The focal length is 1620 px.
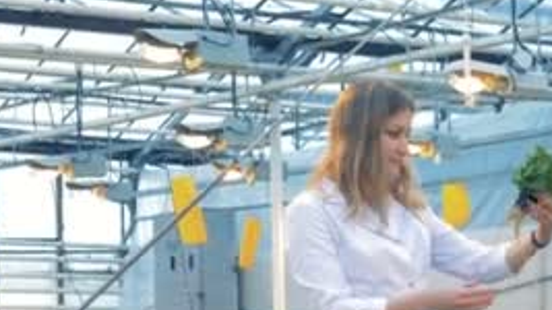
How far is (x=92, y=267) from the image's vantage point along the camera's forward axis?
2809cm

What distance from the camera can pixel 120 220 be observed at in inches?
1128

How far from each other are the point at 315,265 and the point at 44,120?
2115 cm

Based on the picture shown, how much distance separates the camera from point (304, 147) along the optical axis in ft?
84.7

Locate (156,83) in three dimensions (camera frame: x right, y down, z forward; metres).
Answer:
(-1.44, -0.85, 19.52)

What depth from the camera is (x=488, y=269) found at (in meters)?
4.61

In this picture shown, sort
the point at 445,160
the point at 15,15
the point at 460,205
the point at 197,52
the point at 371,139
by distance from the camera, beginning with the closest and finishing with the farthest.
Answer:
the point at 371,139 < the point at 197,52 < the point at 460,205 < the point at 15,15 < the point at 445,160

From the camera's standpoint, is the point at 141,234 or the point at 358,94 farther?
the point at 141,234

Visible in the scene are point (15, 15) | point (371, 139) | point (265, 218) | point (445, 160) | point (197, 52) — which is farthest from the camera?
point (265, 218)

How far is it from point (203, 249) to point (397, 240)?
19.6 m

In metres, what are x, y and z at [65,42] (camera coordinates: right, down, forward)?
(-2.43, -1.30, 18.85)

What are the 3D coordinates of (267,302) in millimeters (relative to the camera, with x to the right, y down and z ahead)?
(-123, 2190, 23975)

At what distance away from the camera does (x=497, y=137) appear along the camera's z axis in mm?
20839

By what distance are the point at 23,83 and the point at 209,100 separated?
510cm

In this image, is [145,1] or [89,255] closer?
[145,1]

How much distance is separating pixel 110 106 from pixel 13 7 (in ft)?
25.8

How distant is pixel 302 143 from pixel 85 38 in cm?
760

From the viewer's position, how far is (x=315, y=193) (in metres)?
4.33

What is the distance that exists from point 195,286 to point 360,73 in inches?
374

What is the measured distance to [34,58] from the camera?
1765 centimetres

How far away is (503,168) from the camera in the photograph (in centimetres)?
2069

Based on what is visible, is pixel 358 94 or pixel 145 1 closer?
pixel 358 94

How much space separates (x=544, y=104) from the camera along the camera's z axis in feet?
66.9
